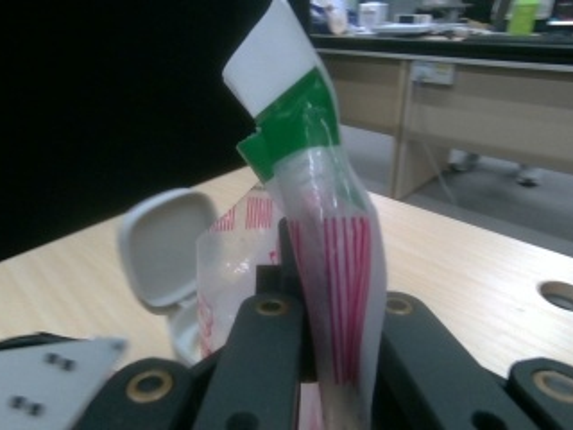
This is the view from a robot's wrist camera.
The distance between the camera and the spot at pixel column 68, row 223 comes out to 84 cm.
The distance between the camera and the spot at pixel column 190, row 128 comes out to 99 cm.
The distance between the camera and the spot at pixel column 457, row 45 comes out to 117 cm.
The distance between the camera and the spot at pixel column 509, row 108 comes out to 146 cm.
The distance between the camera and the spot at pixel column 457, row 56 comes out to 116 cm.
